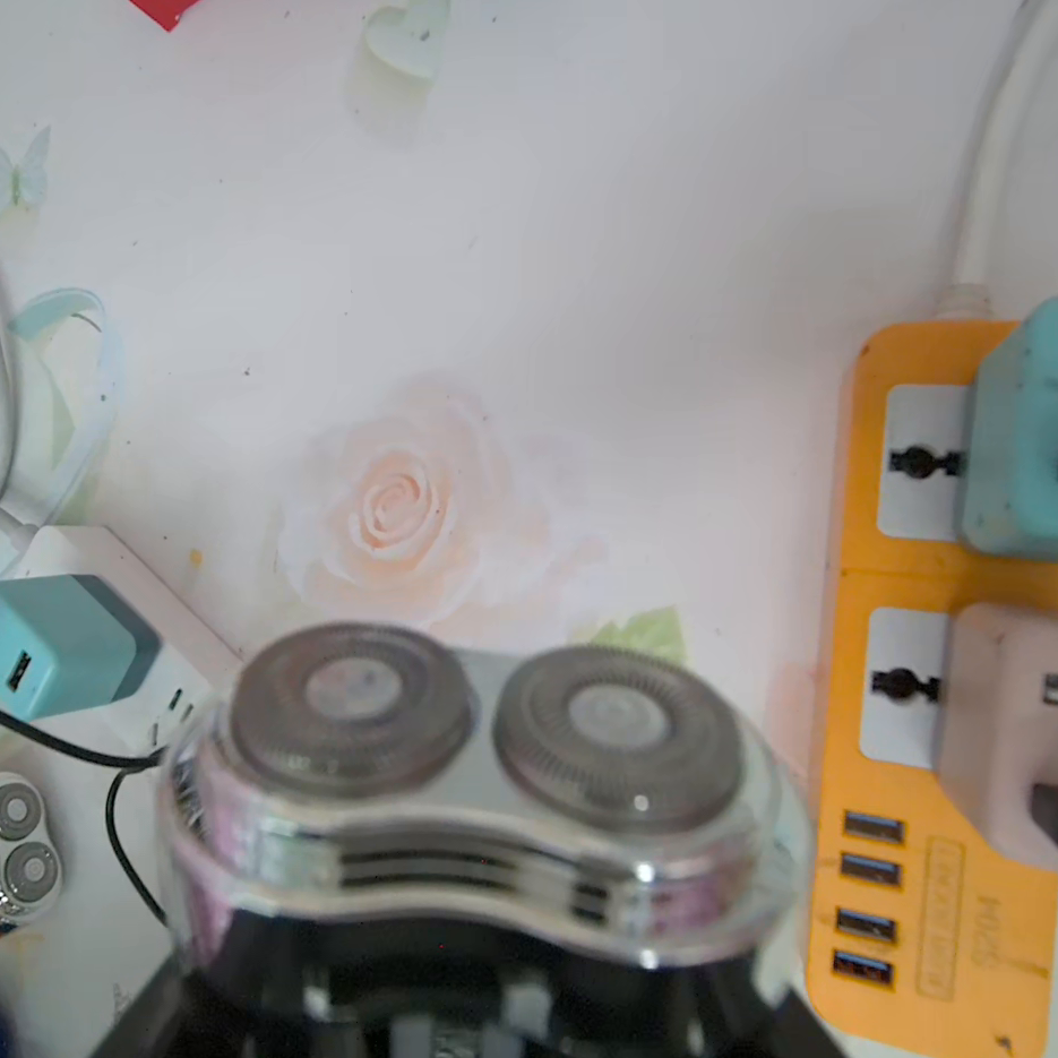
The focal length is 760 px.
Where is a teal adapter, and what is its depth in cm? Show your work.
Position in the image: (70, 646)
Opposite edges: (57, 575), (71, 711)
Size in the image = sqrt((71 - 57)^2 + (711 - 575)^2) = 137 px
Actual size: about 4.4 cm
Distance from the camera = focal length * actual size / size in the image = 760 * 4.4 / 137 = 24.4 cm
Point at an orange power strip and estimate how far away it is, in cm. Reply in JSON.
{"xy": [930, 948], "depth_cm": 17.7}
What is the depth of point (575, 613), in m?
0.241
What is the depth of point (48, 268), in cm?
33.3
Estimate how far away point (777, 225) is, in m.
0.223
